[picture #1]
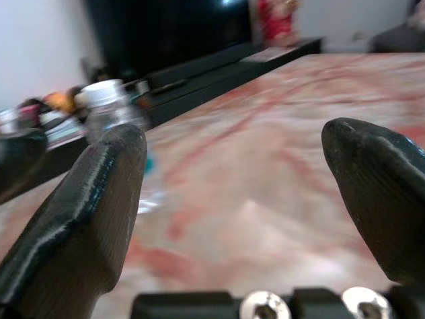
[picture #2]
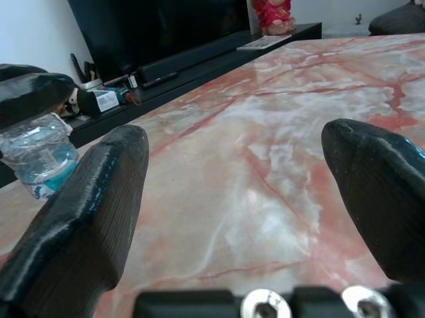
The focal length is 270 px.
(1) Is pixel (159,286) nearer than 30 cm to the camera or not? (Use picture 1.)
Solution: yes
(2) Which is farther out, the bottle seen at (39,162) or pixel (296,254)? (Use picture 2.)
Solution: the bottle seen at (39,162)
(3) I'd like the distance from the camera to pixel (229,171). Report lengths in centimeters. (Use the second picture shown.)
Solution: 26.2 cm
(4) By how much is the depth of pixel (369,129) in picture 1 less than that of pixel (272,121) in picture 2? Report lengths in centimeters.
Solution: 25.9 cm
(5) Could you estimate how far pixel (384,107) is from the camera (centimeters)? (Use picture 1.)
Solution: 39.3 cm
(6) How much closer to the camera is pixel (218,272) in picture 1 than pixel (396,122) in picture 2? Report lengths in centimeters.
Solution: 7.3 cm
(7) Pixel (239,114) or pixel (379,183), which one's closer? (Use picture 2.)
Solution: pixel (379,183)
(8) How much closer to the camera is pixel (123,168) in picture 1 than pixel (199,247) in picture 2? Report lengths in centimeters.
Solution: 11.6 cm
